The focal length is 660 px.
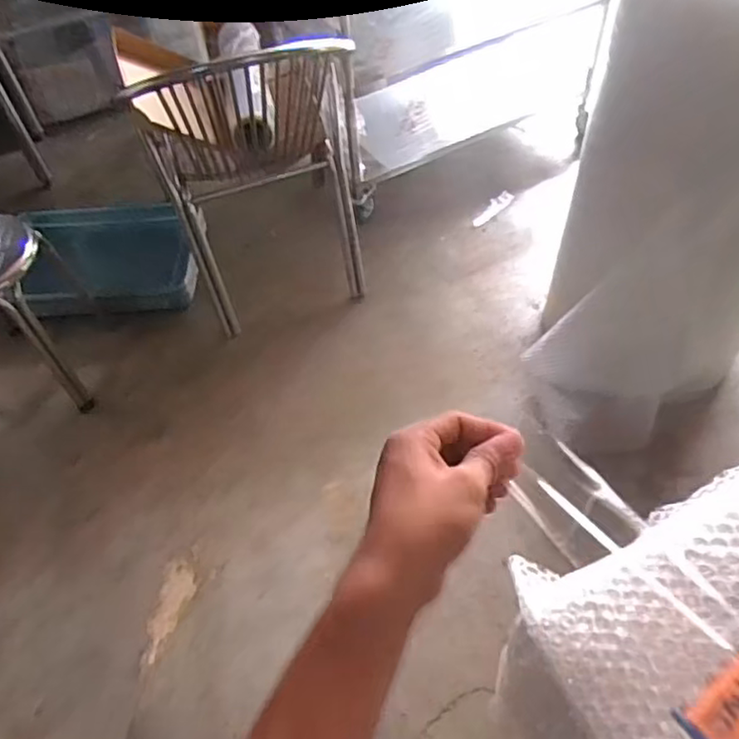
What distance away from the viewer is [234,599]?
154.3 cm

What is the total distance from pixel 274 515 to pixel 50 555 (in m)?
0.614

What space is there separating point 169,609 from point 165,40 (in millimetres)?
2002

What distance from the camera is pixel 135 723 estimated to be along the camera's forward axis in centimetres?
140.4

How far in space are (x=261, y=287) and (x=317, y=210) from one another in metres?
0.363

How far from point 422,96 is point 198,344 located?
1359 mm

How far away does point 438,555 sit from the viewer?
0.357 meters

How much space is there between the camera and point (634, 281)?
1.542 metres

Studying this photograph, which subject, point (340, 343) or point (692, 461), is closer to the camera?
point (692, 461)

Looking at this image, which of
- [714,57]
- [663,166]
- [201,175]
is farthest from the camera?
[201,175]

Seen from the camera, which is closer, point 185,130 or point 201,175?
point 185,130

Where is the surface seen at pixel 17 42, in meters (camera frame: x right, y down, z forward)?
(-1.194, -1.110, 2.226)

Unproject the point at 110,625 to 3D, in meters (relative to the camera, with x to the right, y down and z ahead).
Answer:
(-0.601, 0.595, 1.522)

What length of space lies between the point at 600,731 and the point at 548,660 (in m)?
0.046

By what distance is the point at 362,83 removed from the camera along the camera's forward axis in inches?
72.19

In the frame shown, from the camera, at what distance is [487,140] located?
2688mm

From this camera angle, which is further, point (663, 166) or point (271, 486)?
point (271, 486)

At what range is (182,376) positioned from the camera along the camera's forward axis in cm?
192.4

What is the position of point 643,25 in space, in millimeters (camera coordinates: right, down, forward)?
(500, -627, 1193)

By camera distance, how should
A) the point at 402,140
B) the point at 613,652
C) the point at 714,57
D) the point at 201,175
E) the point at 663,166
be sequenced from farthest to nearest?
1. the point at 402,140
2. the point at 201,175
3. the point at 663,166
4. the point at 714,57
5. the point at 613,652

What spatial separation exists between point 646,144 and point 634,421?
671 millimetres

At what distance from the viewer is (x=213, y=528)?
1631 millimetres

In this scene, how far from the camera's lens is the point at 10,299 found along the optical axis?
157.6 centimetres
